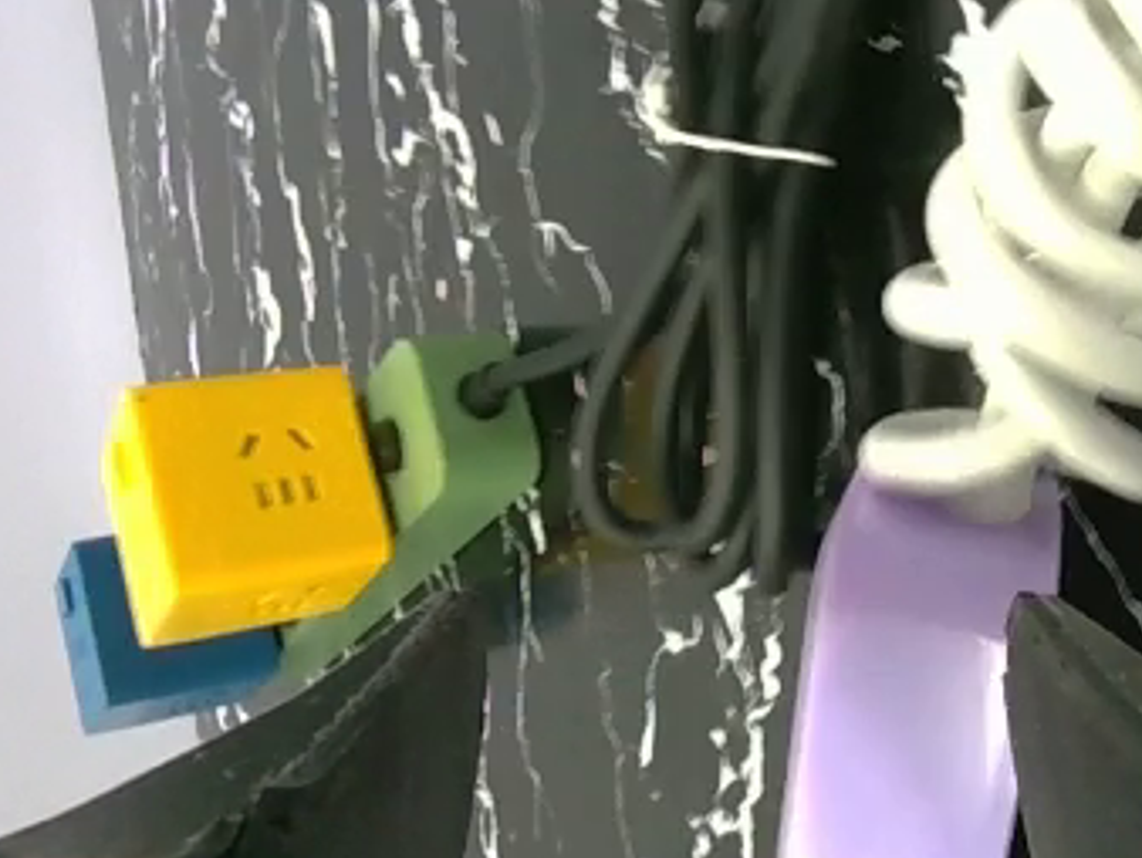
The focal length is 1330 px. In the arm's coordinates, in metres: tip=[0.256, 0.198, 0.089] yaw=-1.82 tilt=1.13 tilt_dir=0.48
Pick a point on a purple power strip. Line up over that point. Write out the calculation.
Purple power strip: pixel (900, 795)
Spot straight below the gripper: (1057, 570)
Offset right in the picture ~ -0.010 m
Offset up in the picture ~ -0.030 m
Picture right, in the arm's axes = (cos(yaw), sin(yaw)) = (cos(-1.82), sin(-1.82)) = (-0.247, -0.969)
Picture up, in the arm's axes = (-sin(yaw), cos(yaw)) = (0.969, -0.247)
Move = offset right * picture right + offset up * picture up = -0.010 * (-0.247, -0.969) + (-0.030) * (0.969, -0.247) = (-0.027, 0.017) m
Target = tip + move = (0.256, 0.198) + (-0.027, 0.017) = (0.229, 0.215) m
Distance to move = sqrt((-0.027)**2 + 0.017**2) = 0.032 m
Lined up before moving (within 0.02 m)? 0.032 >= 0.02, so no
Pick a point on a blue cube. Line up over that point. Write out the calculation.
Blue cube: pixel (126, 687)
Spot straight below the gripper: (1057, 570)
Offset right in the picture ~ -0.350 m
Offset up in the picture ~ -0.092 m
Picture right, in the arm's axes = (cos(yaw), sin(yaw)) = (cos(-1.82), sin(-1.82)) = (-0.247, -0.969)
Picture up, in the arm's axes = (-sin(yaw), cos(yaw)) = (0.969, -0.247)
Move = offset right * picture right + offset up * picture up = -0.350 * (-0.247, -0.969) + (-0.092) * (0.969, -0.247) = (-0.003, 0.362) m
Target = tip + move = (0.256, 0.198) + (-0.003, 0.362) = (0.253, 0.560) m
Distance to move = sqrt((-0.003)**2 + 0.362**2) = 0.362 m
Lined up before moving (within 0.02 m)? 0.362 >= 0.02, so no
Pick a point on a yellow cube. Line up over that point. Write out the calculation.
Yellow cube: pixel (248, 508)
Spot straight below the gripper: (1057, 570)
Offset right in the picture ~ -0.239 m
Offset up in the picture ~ -0.018 m, after correcting for the viewing angle (in raw pixels, the point is above the landing spot)
Picture right, in the arm's axes = (cos(yaw), sin(yaw)) = (cos(-1.82), sin(-1.82)) = (-0.247, -0.969)
Picture up, in the arm's axes = (-sin(yaw), cos(yaw)) = (0.969, -0.247)
Move = offset right * picture right + offset up * picture up = -0.239 * (-0.247, -0.969) + (-0.018) * (0.969, -0.247) = (0.042, 0.236) m
Target = tip + move = (0.256, 0.198) + (0.042, 0.236) = (0.298, 0.434) m
Distance to move = sqrt(0.042**2 + 0.236**2) = 0.240 m
Lined up before moving (within 0.02 m)? 0.240 >= 0.02, so no
